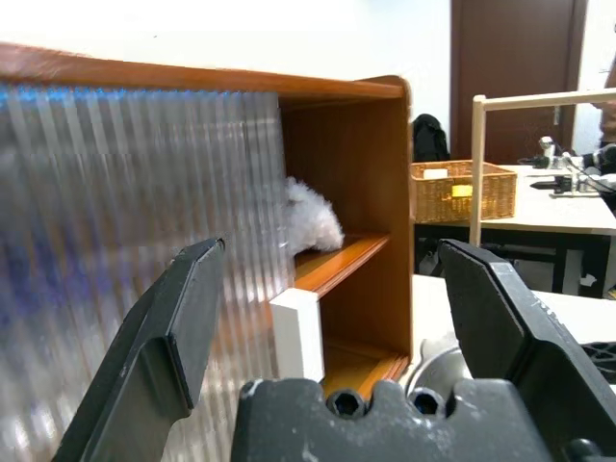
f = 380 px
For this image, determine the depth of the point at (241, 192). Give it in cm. about 22.5 centimeters
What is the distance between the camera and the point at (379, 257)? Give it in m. about 0.432 meters
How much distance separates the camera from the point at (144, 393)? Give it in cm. about 6.9 centimeters
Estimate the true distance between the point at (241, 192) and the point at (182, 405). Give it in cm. about 15.9 centimeters
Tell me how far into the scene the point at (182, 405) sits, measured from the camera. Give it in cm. about 7.8 centimeters
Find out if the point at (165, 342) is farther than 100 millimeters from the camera no
